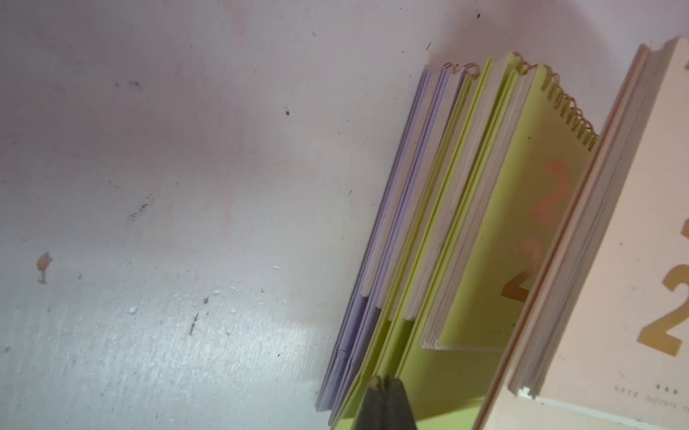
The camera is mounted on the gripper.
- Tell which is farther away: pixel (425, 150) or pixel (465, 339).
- Pixel (425, 150).
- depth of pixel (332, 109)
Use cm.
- Approx. 16.7cm.
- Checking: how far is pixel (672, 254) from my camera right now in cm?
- Approx. 11.5cm.
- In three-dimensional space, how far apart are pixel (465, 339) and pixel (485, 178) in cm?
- Approx. 7.7cm.
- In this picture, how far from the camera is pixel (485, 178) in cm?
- Approx. 14.5cm.
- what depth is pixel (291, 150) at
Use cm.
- Approx. 16.1cm.
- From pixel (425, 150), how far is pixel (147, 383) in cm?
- Approx. 17.3cm.
